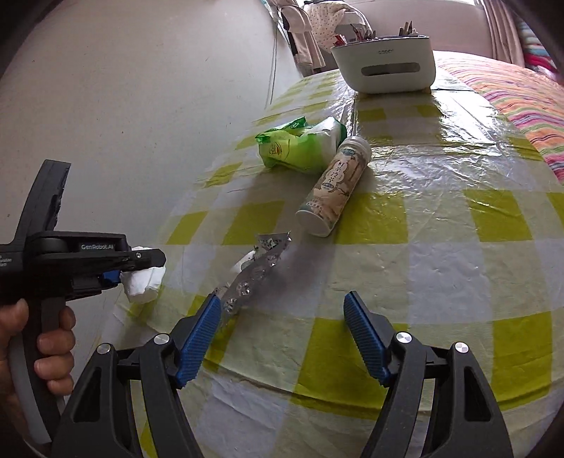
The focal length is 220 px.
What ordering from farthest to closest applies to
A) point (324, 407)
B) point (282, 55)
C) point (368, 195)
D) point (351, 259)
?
point (282, 55), point (368, 195), point (351, 259), point (324, 407)

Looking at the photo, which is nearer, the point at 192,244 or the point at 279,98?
the point at 192,244

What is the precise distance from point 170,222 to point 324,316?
0.28 metres

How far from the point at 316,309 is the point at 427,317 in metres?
0.07

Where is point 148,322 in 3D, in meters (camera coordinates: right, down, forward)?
(-0.143, 0.088, 0.187)

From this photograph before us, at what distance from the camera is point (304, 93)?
1.710 ft

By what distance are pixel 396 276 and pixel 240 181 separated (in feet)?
0.78

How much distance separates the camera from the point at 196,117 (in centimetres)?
59.0

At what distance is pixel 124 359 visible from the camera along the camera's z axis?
61mm

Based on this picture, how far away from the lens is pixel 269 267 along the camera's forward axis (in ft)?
0.51

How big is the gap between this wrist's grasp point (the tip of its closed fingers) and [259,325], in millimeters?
29

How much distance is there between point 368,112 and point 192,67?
645 millimetres

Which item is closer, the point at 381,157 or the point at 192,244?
the point at 381,157

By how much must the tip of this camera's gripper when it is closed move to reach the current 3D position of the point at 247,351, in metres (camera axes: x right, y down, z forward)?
(-0.024, 0.038, 0.001)

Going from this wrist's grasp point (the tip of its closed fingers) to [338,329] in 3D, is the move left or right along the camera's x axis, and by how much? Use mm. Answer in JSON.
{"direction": "right", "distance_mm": 32}

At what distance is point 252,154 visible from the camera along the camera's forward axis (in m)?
0.34

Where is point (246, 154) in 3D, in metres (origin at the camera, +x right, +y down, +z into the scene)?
(-0.062, -0.148, 0.353)

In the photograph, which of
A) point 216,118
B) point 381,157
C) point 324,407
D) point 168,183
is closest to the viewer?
point 324,407

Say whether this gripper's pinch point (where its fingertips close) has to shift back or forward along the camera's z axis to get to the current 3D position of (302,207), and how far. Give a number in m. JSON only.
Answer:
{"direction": "forward", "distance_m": 0.026}

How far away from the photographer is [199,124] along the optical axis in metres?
0.60

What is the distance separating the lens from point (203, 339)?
89 millimetres

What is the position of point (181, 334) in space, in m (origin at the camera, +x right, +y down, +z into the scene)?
(-0.044, 0.041, 0.081)

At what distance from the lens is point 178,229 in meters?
0.28

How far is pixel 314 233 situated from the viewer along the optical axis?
166mm

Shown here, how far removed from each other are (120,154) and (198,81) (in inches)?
15.61

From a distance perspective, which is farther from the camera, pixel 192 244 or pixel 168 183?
pixel 168 183
